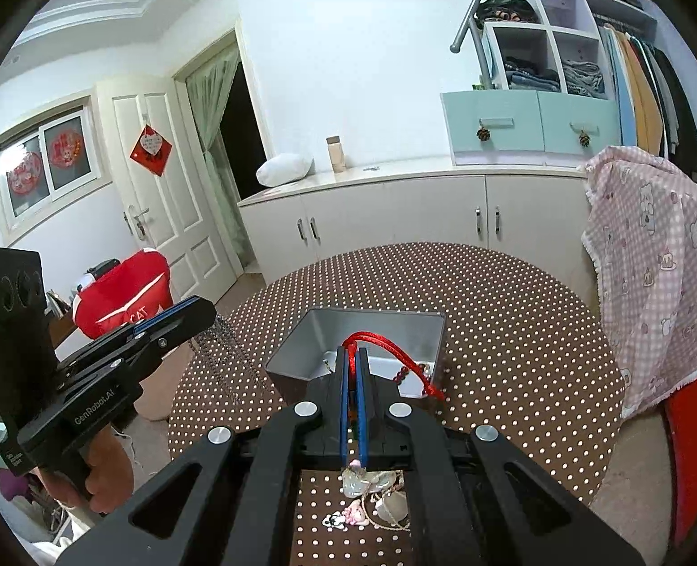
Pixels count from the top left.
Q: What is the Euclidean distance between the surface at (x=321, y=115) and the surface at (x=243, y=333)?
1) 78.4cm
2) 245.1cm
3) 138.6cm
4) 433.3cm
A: 3
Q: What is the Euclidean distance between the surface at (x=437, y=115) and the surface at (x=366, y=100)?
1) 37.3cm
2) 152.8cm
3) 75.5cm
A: 1
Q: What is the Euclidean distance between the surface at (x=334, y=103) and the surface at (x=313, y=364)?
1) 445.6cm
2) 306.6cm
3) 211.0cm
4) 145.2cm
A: 4
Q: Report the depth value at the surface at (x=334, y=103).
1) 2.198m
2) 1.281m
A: 2
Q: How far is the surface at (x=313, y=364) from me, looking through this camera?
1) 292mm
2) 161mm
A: 1
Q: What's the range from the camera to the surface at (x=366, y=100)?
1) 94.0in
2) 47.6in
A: 2
